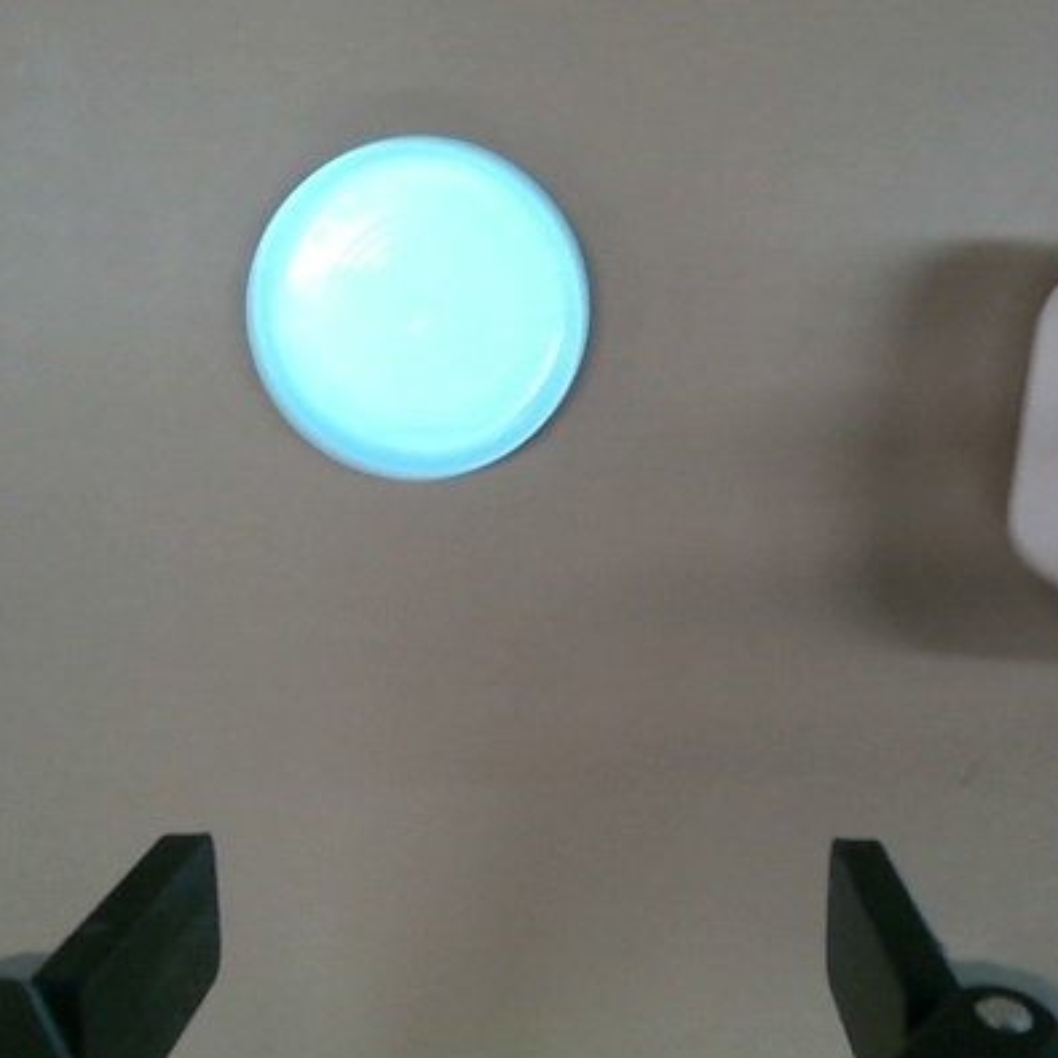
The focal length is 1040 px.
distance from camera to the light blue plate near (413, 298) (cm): 58.5
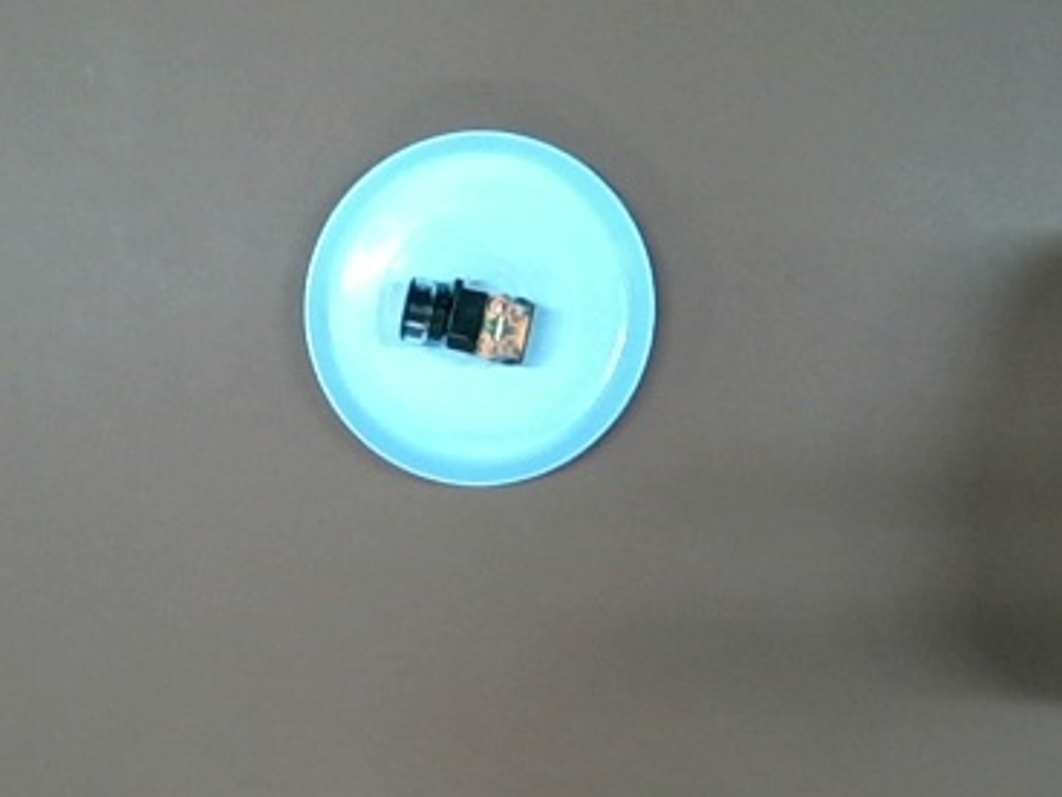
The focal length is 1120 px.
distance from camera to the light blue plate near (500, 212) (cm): 59.5
